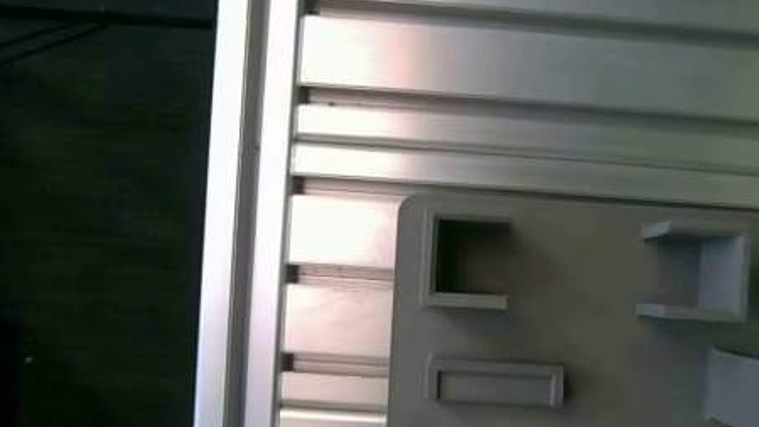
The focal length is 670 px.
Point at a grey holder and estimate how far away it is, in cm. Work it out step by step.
Location: (715, 248)
Endpoints: (691, 319), (696, 222)
Span in pixels = √((696 − 691)² + (319 − 222)²) = 97 px
Physical span ≈ 3.8 cm
Depth = focal length × physical span / span in pixels = 670 × 3.8 / 97 = 26.2 cm
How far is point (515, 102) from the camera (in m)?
0.301
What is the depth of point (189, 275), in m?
1.125
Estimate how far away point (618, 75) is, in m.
0.302
